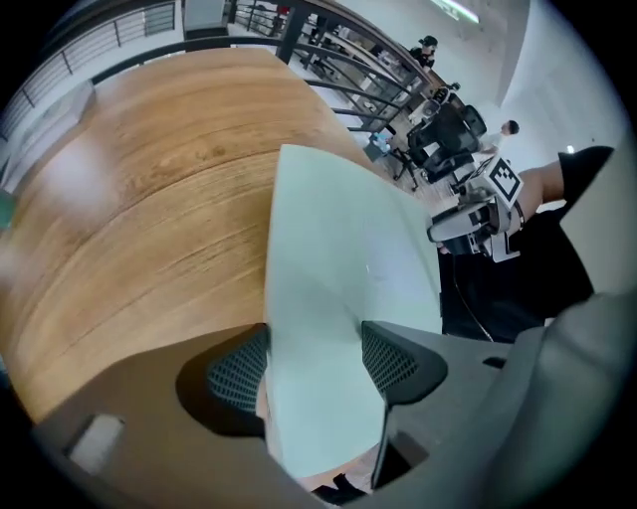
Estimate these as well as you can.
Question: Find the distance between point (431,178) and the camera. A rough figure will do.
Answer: 1.8 m.

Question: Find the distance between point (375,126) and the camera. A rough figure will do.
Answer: 1.2 m.

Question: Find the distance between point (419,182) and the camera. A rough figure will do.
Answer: 1.8 m.

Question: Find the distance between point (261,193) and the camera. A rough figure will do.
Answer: 0.2 m.

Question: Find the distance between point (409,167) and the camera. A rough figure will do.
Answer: 1.5 m.

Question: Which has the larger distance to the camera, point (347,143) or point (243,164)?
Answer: Point (347,143), it's more distant.

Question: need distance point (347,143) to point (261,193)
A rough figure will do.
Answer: Roughly 0.2 m in a straight line.

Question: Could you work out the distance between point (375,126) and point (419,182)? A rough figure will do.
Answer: About 1.1 m, straight-line.

